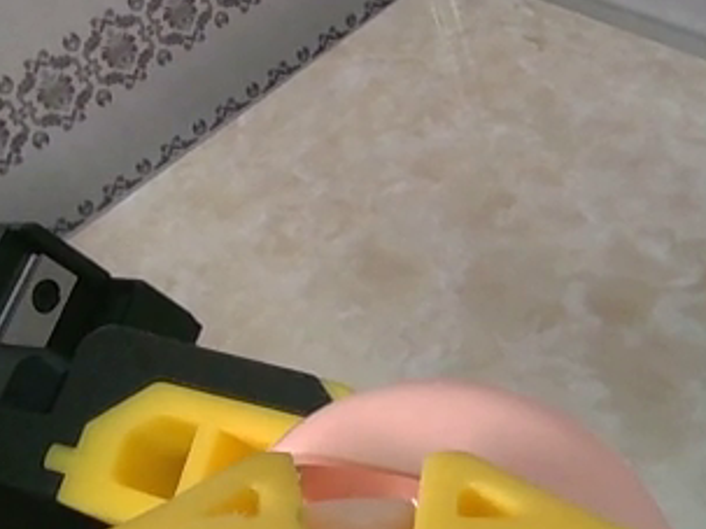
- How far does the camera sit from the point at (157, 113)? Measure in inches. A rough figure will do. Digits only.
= 30
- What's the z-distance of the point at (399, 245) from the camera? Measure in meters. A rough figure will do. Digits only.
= 0.59
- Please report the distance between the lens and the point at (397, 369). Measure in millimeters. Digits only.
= 531
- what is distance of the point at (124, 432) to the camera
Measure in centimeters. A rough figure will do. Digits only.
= 13
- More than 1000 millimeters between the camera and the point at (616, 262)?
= No
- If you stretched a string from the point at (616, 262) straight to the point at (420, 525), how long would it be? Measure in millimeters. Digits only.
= 482
